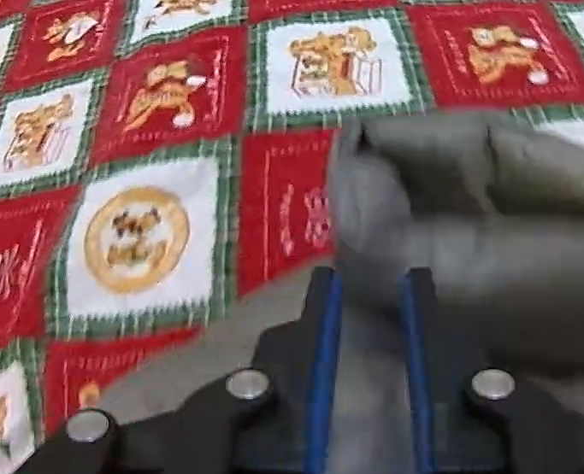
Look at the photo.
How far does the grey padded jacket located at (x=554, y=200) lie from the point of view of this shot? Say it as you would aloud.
Fourteen centimetres.

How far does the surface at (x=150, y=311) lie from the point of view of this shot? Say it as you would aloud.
Twenty-two centimetres.

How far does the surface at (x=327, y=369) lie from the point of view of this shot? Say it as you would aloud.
Nine centimetres.

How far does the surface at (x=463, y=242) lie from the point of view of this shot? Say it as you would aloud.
Fourteen centimetres.

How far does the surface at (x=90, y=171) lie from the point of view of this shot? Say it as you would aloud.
Twenty-six centimetres.

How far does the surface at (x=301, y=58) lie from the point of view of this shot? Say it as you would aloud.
Twenty-eight centimetres.

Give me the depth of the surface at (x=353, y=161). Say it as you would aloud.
Fifteen centimetres.

